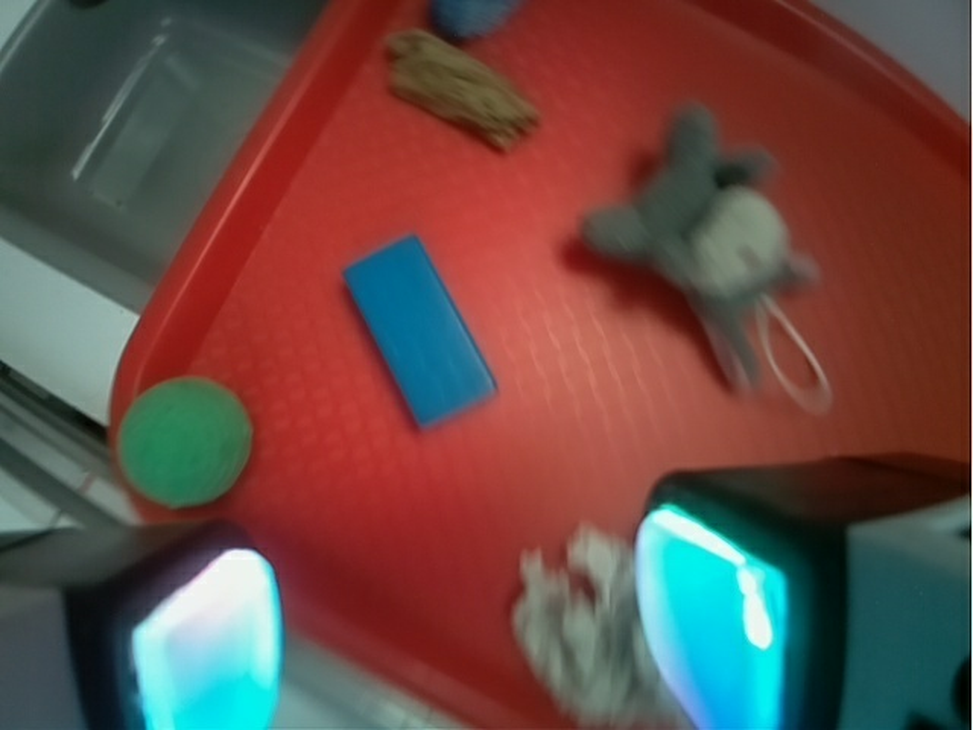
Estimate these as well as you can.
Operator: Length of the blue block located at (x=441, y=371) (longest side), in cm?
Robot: ~6.2 cm
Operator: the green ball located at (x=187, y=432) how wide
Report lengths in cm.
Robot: ~3.8 cm
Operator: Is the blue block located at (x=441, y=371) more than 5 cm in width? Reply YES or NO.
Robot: NO
